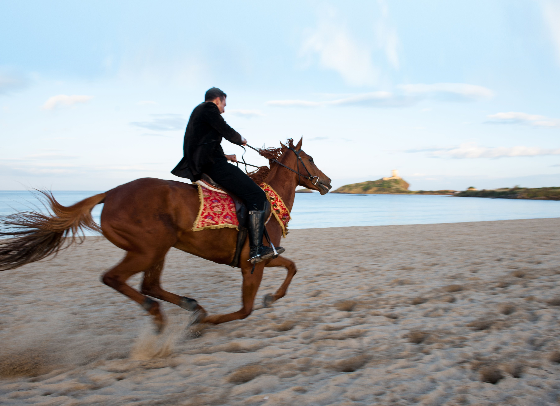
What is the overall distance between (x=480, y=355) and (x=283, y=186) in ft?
8.87

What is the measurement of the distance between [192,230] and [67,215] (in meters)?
1.22

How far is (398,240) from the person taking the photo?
39.2 feet

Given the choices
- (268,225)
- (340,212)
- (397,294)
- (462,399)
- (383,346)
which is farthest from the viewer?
(340,212)

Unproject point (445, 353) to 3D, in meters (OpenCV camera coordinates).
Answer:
(1.46, 1.32, 3.32)

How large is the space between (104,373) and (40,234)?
157 cm

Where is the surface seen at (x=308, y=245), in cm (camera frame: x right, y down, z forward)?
(89, 130, 1160)

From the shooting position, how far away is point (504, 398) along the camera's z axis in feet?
8.36

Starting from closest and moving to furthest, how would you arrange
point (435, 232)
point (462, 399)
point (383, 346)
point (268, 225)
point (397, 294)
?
point (462, 399) < point (383, 346) < point (268, 225) < point (397, 294) < point (435, 232)

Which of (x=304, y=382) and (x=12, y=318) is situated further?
(x=12, y=318)

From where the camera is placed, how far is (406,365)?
3.11 m

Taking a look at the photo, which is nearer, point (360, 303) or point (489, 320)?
point (489, 320)

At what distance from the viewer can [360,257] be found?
880cm

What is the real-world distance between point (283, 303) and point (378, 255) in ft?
14.6

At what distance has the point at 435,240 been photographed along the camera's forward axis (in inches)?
459

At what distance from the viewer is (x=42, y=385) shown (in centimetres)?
288

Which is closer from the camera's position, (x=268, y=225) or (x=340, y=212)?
(x=268, y=225)

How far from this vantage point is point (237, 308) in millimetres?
5062

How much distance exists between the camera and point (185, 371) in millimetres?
3107

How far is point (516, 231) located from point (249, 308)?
12510 millimetres

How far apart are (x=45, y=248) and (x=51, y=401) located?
1.65 meters

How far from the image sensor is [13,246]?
371 cm

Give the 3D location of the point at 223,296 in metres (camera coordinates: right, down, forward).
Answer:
(-0.87, 1.43, 5.75)
